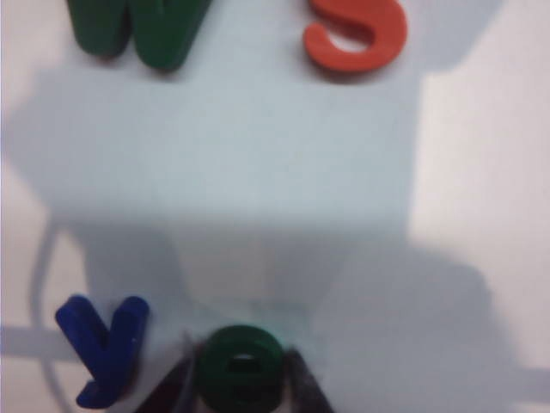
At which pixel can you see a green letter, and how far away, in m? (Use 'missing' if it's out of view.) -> <239, 365>, 0.095 m
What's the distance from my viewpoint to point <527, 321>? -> 0.093 m
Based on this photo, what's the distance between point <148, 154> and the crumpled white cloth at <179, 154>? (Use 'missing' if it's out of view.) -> missing
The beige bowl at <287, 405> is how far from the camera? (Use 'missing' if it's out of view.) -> missing
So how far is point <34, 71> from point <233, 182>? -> 0.050 m
